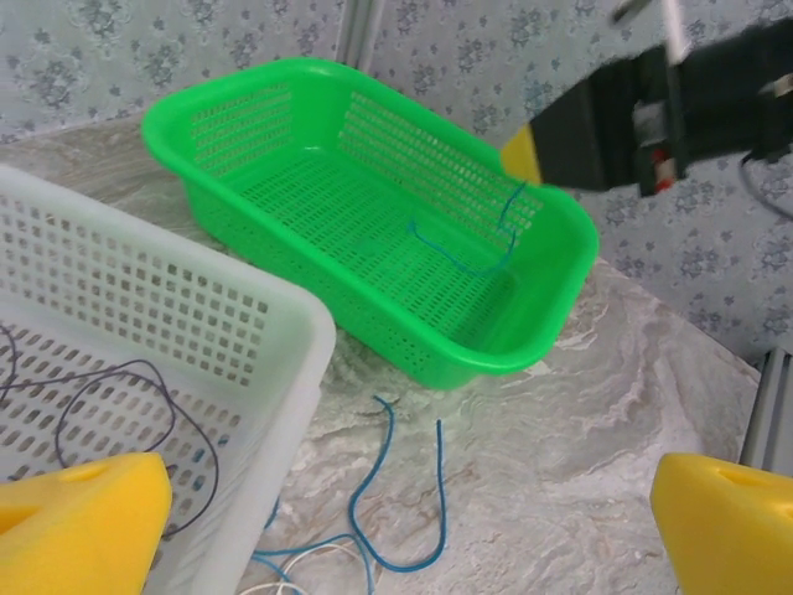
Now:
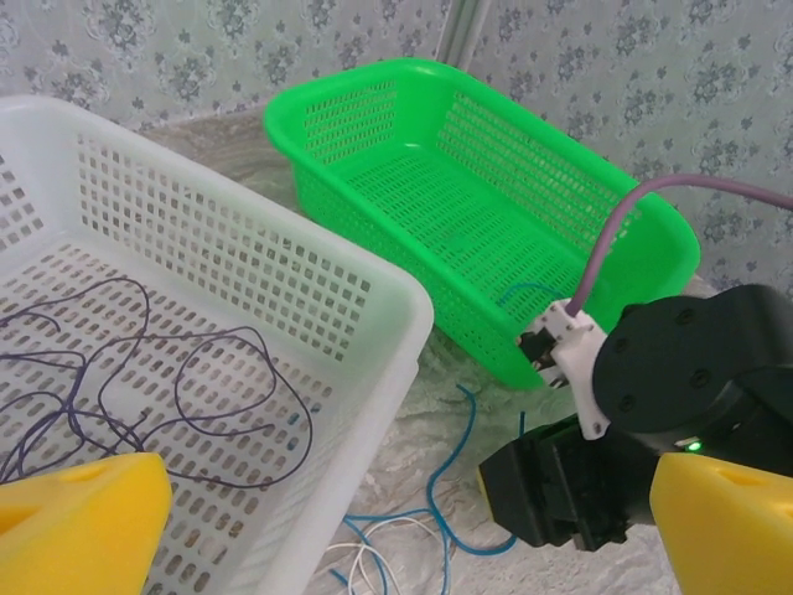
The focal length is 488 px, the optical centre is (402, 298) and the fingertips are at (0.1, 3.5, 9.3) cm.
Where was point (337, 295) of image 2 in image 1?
[234, 319]
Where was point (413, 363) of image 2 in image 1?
[317, 382]
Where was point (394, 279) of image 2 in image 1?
[292, 298]
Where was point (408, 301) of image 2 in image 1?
[308, 320]
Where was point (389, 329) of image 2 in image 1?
[291, 350]
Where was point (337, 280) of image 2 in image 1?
[232, 304]
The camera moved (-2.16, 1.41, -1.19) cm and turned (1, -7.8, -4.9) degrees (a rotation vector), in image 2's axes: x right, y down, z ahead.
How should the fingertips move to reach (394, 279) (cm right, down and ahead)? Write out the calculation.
Match in image 1: (292, 298)
Lens distortion: small
Without the rotation = (292, 298) rotated by (-1, 7.8, 4.9) degrees = (360, 300)
Parallax in x = 360 − 394 = -34 px
Pixels from centre = 360 − 402 = -42 px
Depth = (focal length × move right − pixels from centre × move ahead) / parallax = (488 × (-2.16) − (-42) × (-1.19)) / (-34) = (-1054.08 − 49.98) / (-34) = -1104.06 / (-34) = 32.5 cm
Right of the camera = (x − centre x) × depth / focal length = (394 − 402) × 32.5 / 488 = -0.5 cm
Down from the camera = (y − centre y) × depth / focal length = (279 − 298) × 32.5 / 488 = -1.3 cm
From the fingertips = (right, down, depth) − fingertips = (-0.5, -1.3, 32.5) − (0.1, 3.5, 9.3) = (-0.6, -4.8, 23.2) cm
Would the fingertips close on that exact spot? no
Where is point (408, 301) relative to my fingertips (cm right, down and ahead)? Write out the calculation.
Match in image 1: (308, 320)
Lens distortion: small
Without the rotation = (308, 320) rotated by (-1, 7.8, 4.9) degrees = (374, 323)
Parallax in x = 374 − 408 = -34 px
Pixels from centre = 374 − 402 = -28 px
Depth = (focal length × move right − pixels from centre × move ahead) / parallax = (488 × (-2.16) − (-28) × (-1.19)) / (-34) = (-1054.08 − 33.32) / (-34) = -1087.4 / (-34) = 32.0 cm
Right of the camera = (x − centre x) × depth / focal length = (408 − 402) × 32.0 / 488 = 0.4 cm
Down from the camera = (y − centre y) × depth / focal length = (301 − 298) × 32.0 / 488 = 0.2 cm
From the fingertips = (right, down, depth) − fingertips = (0.4, 0.2, 32.0) − (0.1, 3.5, 9.3) = (0.3, -3.3, 22.7) cm
Would the fingertips close on that exact spot? no
